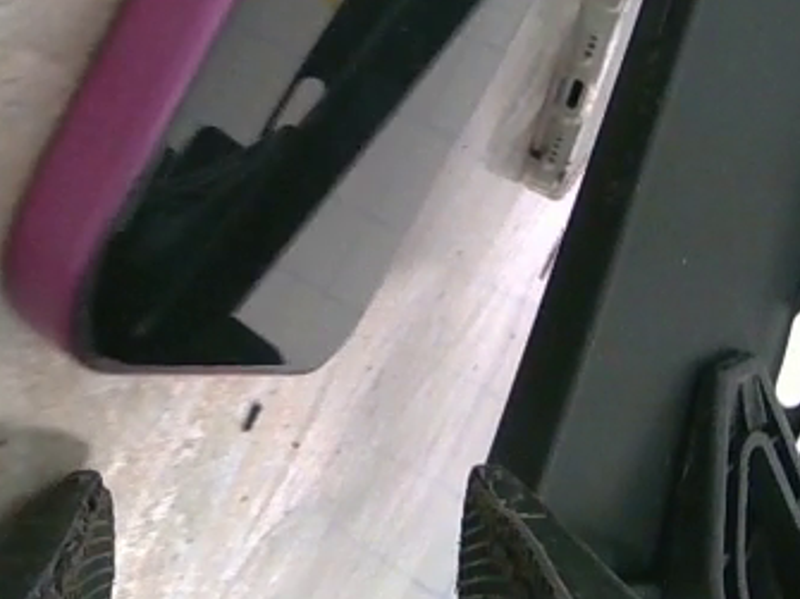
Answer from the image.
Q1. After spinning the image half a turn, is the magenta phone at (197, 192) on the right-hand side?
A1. yes

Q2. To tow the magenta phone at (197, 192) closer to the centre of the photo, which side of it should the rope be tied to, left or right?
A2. right

